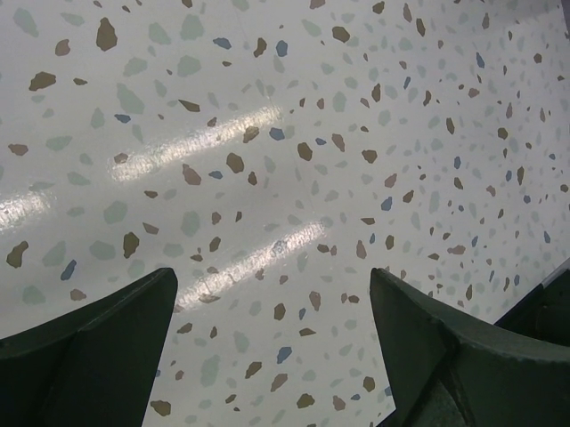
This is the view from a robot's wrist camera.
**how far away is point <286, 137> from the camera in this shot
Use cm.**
33.0 centimetres

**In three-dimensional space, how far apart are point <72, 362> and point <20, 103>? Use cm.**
24.8 centimetres

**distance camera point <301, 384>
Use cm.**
34.2 centimetres

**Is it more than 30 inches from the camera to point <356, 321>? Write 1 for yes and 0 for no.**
0

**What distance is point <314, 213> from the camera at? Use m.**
0.344 metres

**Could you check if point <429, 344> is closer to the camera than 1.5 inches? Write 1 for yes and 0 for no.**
0

